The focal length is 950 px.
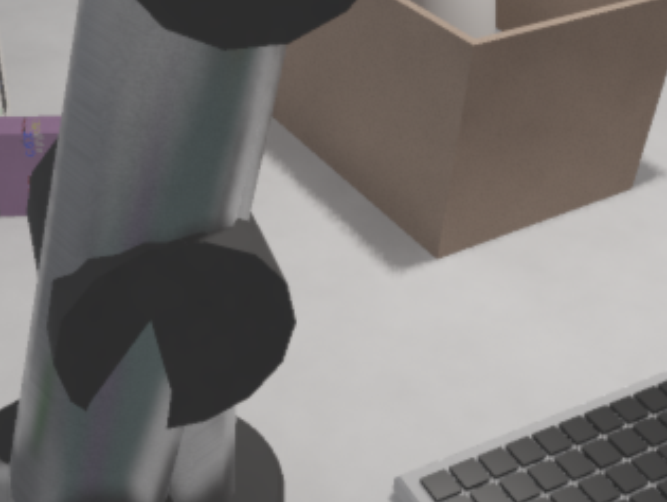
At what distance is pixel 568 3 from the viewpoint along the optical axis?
2.585 feet

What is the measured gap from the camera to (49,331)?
0.352m

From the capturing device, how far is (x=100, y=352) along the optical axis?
347 mm

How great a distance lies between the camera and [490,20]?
2.406 ft

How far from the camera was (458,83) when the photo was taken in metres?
0.627

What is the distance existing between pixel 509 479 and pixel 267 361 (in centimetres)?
20.4

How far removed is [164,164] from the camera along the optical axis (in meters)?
0.317

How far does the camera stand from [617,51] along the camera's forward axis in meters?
0.689

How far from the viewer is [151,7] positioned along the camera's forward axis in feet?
0.903

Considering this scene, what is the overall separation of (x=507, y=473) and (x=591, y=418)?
70 millimetres

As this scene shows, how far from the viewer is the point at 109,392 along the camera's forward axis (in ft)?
1.179

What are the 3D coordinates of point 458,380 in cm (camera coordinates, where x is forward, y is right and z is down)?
(60.7, 7.8, 8.1)

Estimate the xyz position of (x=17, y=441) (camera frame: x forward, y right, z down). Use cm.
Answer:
(39.4, -13.4, 8.1)

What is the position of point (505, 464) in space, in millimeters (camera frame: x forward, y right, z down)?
(533, 93, 117)
